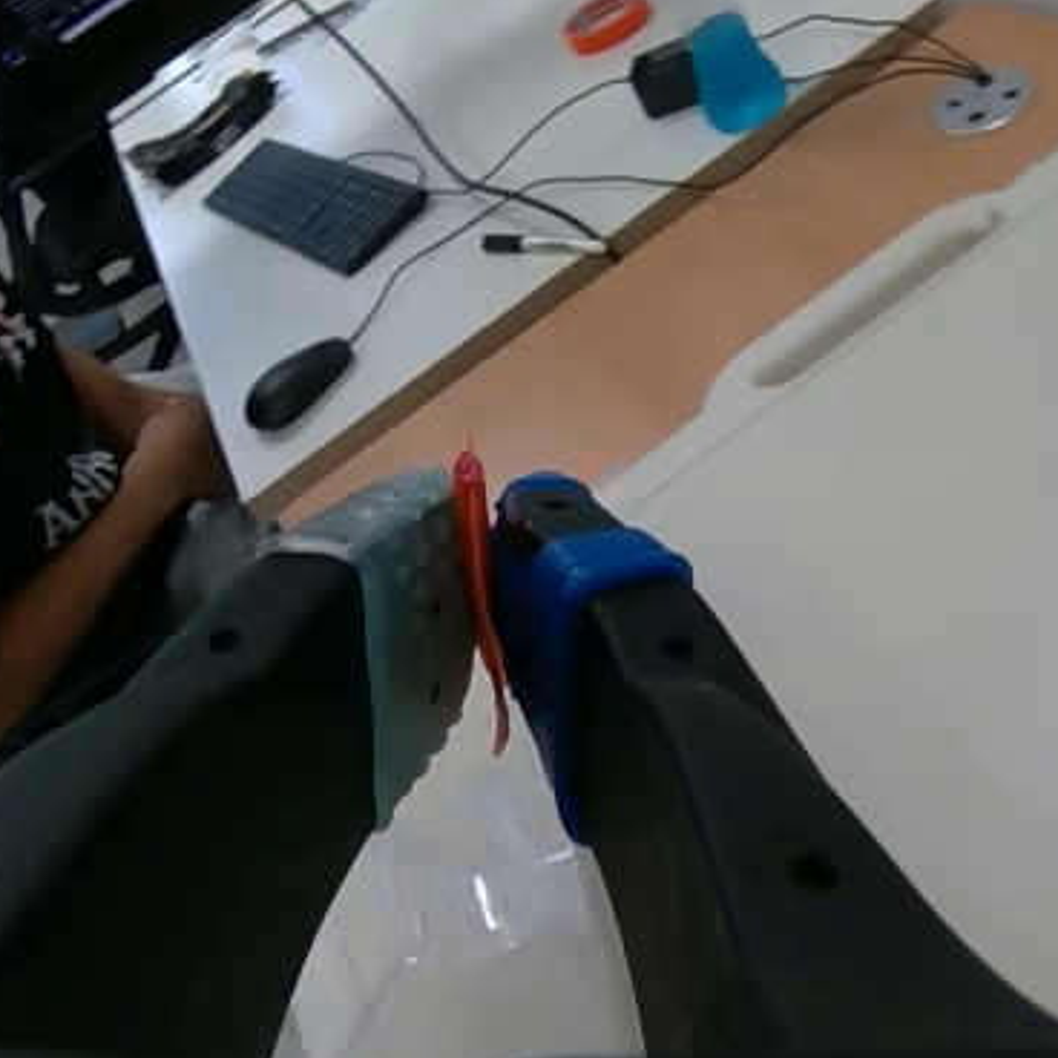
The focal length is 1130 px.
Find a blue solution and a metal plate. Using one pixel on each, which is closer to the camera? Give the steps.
Blue solution: pixel (740, 81), depth ~ 87.4 cm
Metal plate: pixel (970, 107), depth ~ 78.7 cm
Compare the depths: 78.7 < 87.4
Answer: metal plate
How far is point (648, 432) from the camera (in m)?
0.716
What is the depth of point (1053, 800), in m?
0.252
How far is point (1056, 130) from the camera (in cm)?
73.0
